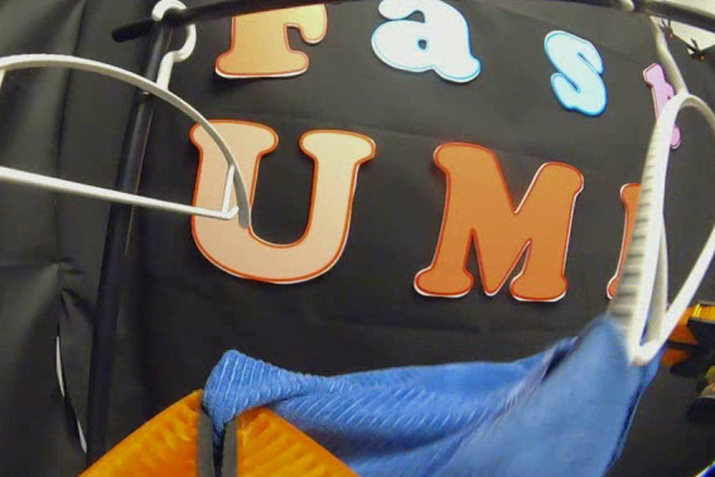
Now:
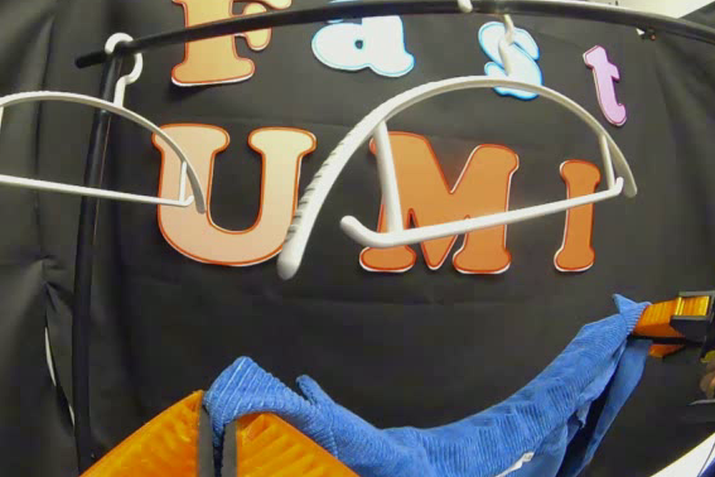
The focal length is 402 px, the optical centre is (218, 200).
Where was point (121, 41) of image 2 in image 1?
[171, 7]
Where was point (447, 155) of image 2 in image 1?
[512, 172]
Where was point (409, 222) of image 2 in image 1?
[469, 243]
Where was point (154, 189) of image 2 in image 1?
[188, 195]
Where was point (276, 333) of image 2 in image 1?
[314, 357]
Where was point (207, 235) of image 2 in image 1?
[247, 247]
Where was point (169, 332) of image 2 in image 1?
[195, 350]
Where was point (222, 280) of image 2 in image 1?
[260, 298]
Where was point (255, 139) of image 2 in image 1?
[307, 142]
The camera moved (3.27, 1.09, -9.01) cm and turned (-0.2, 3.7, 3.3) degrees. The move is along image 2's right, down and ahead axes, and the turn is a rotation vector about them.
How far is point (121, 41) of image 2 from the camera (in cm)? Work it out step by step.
In image 1: (171, 7)
Lens distortion: too large to triangulate
Depth ≈ 39.0 cm
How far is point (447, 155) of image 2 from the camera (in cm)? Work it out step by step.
In image 1: (512, 172)
Lens distortion: too large to triangulate
Depth ≈ 72.6 cm
